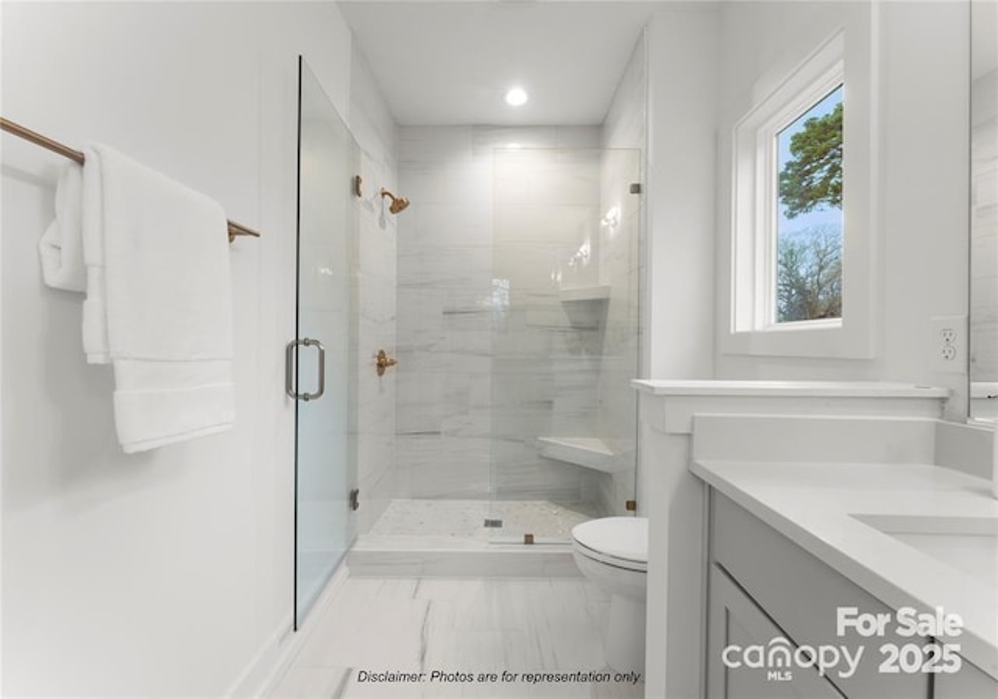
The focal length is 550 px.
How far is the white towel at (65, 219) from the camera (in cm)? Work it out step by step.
Endpoints: (68, 162), (72, 292)
Physical size ≈ 20.6 cm
Apparent size = sqrt((72 - 68)^2 + (292 - 162)^2) = 130 px
Depth = focal length * physical size / apparent size = 550 * 20.6 / 130 = 87.2 cm
